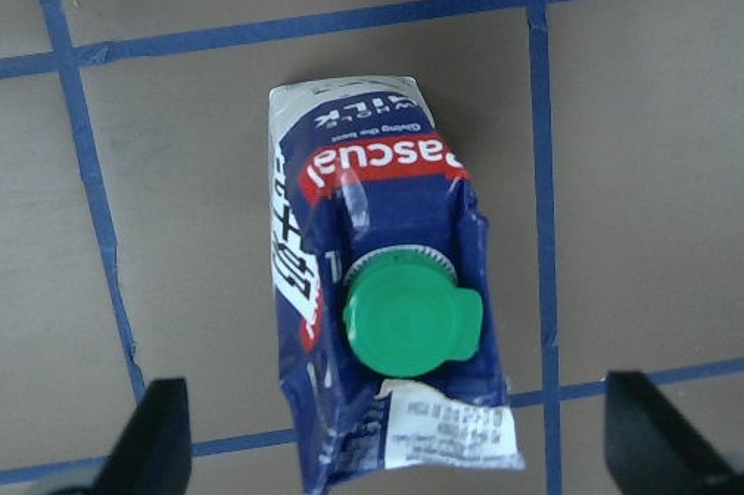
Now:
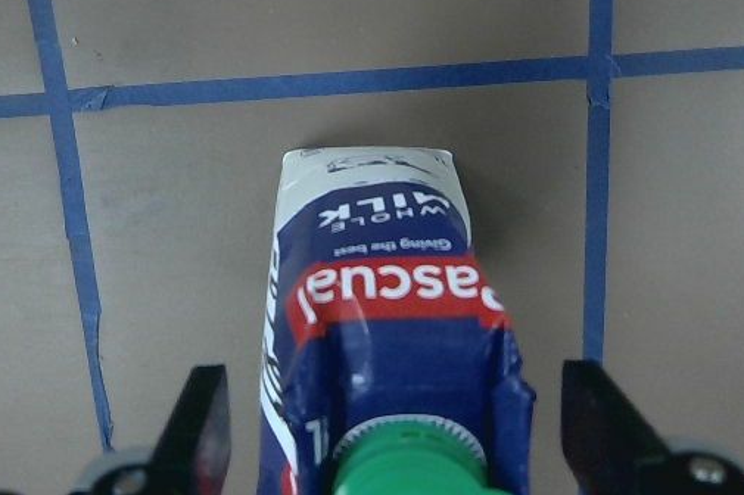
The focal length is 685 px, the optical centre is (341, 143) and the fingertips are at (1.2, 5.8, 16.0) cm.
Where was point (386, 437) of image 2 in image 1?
[383, 260]
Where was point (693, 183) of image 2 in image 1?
[620, 90]
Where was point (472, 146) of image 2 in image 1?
[432, 72]
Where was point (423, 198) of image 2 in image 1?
[396, 98]
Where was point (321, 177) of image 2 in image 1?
[310, 98]
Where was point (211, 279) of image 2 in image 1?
[213, 206]
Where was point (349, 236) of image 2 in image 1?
[342, 128]
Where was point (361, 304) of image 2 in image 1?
[357, 171]
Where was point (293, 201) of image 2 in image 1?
[288, 118]
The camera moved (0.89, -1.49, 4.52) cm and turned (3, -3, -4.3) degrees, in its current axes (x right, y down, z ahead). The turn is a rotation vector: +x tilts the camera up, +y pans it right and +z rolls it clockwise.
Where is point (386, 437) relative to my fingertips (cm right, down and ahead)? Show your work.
Same point in image 1: (383, 260)
Lens distortion: small
With the camera's turn undone = (383, 260) rotated by (-3, 3, 4.3) degrees = (409, 302)
Parallax in y = 302 - 437 = -135 px
Pixels from centre = 302 - 143 = 159 px
Depth = (focal length · move down - pixels from centre · move ahead) / parallax = (685 · (-1.49) - 159 · 4.52) / (-135) = (-1020.65 - 718.68) / (-135) = -1739.33 / (-135) = 12.9 cm
Right of the camera = (x - centre x) · depth / focal length = (386 - 341) · 12.9 / 685 = 0.8 cm
Down from the camera = (y - centre y) · depth / focal length = (437 - 143) · 12.9 / 685 = 5.5 cm
Offset = (right, down, depth) - fingertips = (0.8, 5.5, 12.9) - (1.2, 5.8, 16.0) = (-0.4, -0.3, -3.1) cm
Would the fingertips close on that exact spot? maybe
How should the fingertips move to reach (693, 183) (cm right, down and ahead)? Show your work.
Same point in image 1: (620, 90)
Lens distortion: small
With the camera's turn undone = (620, 90) rotated by (-3, 3, 4.3) degrees = (664, 148)
Parallax in y = 148 - 183 = -35 px
Pixels from centre = 148 - 143 = 5 px
Depth = (focal length · move down - pixels from centre · move ahead) / parallax = (685 · (-1.49) - 5 · 4.52) / (-35) = (-1020.65 - 22.6) / (-35) = -1043.25 / (-35) = 29.8 cm
Right of the camera = (x - centre x) · depth / focal length = (693 - 341) · 29.8 / 685 = 15.3 cm
Down from the camera = (y - centre y) · depth / focal length = (183 - 143) · 29.8 / 685 = 1.7 cm
Offset = (right, down, depth) - fingertips = (15.3, 1.7, 29.8) - (1.2, 5.8, 16.0) = (14.1, -4.1, 13.8) cm
Would the fingertips close on that exact spot? no
